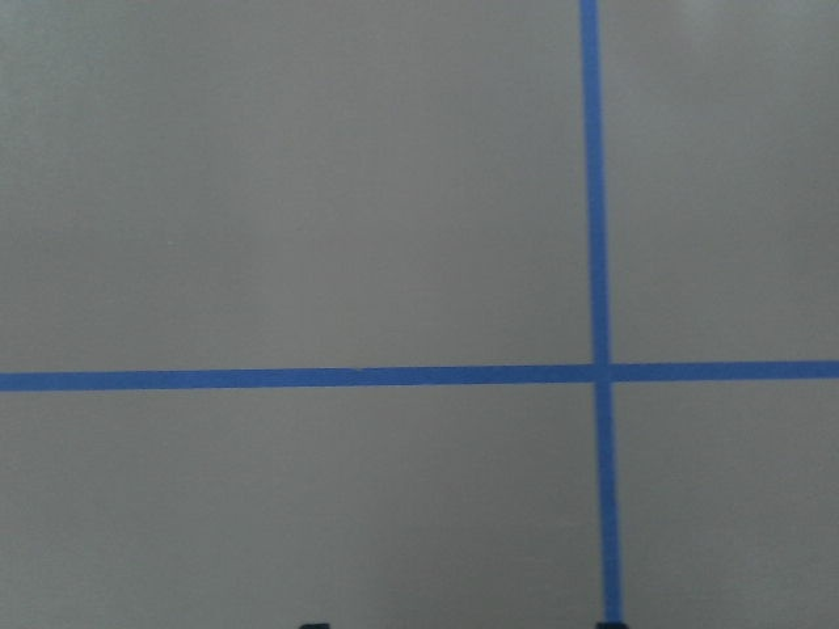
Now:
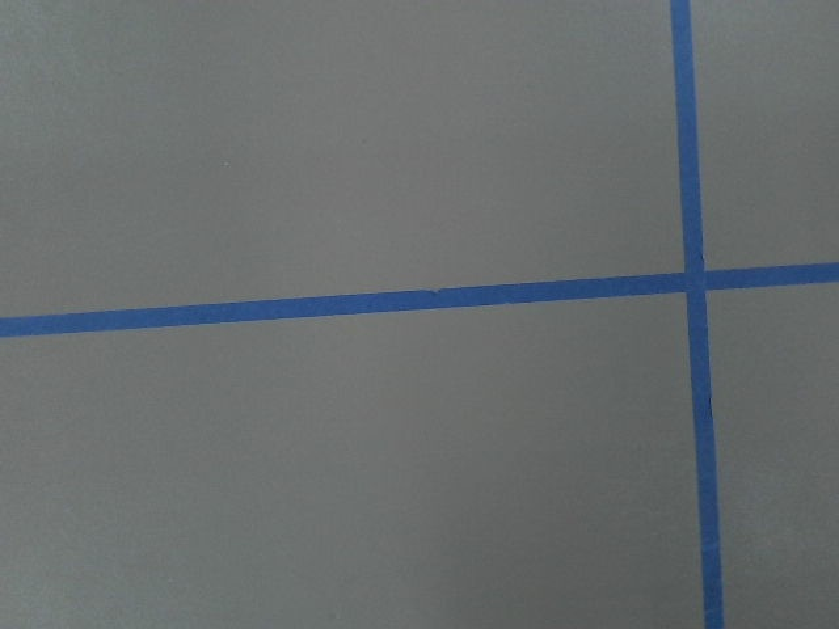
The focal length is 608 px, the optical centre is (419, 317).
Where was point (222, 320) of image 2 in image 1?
[158, 386]
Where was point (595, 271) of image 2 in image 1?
[509, 359]
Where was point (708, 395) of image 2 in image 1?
[610, 480]
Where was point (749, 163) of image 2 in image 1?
[653, 266]
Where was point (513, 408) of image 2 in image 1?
[427, 483]
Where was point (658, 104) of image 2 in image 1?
[572, 209]
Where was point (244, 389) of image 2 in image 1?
[174, 453]
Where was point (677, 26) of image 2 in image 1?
[592, 141]
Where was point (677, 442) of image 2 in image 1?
[579, 523]
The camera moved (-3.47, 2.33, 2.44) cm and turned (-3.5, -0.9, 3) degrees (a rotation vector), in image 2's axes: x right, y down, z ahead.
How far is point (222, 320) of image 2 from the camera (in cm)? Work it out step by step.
Match in image 1: (158, 386)
Lens distortion: small
Without the rotation = (158, 386) rotated by (3.5, 0.9, -3) degrees = (174, 361)
Disparity in x = 174 - 222 = -48 px
Pixels from centre = 174 - 419 = -245 px
Depth = (focal length * move right - pixels from centre * move ahead) / disparity = (608 * (-3.47) - (-245) * 2.44) / (-48) = (-2109.76 - (-597.8)) / (-48) = -1511.96 / (-48) = 31.5 cm
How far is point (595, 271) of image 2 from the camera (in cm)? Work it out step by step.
Match in image 1: (509, 359)
Lens distortion: small
Without the rotation = (509, 359) rotated by (3.5, 0.9, -3) degrees = (520, 317)
Disparity in x = 520 - 595 = -75 px
Pixels from centre = 520 - 419 = 101 px
Depth = (focal length * move right - pixels from centre * move ahead) / disparity = (608 * (-3.47) - 101 * 2.44) / (-75) = (-2109.76 - 246.44) / (-75) = -2356.2 / (-75) = 31.4 cm
